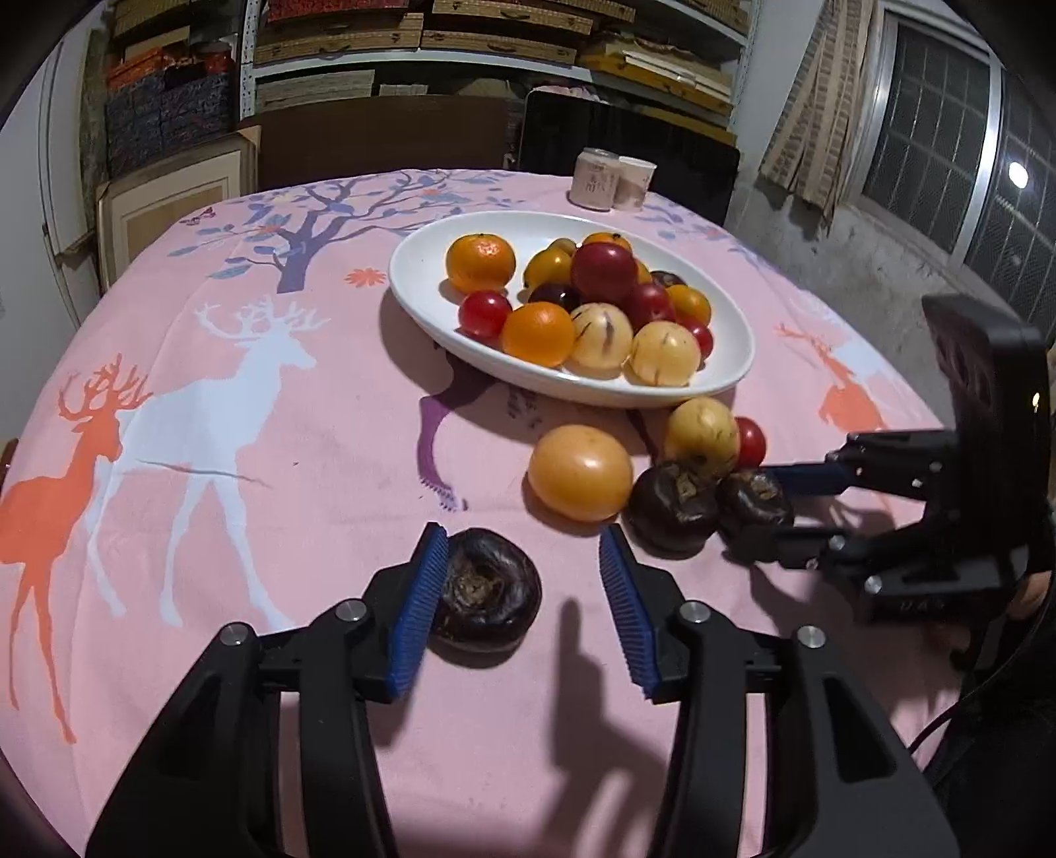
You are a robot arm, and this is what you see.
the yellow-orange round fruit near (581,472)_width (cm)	4.3
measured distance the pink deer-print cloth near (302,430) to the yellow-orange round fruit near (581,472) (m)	0.131
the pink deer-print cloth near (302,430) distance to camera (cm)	17.5
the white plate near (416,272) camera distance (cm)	25.8
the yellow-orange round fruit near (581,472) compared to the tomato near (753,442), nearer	yellow-orange round fruit
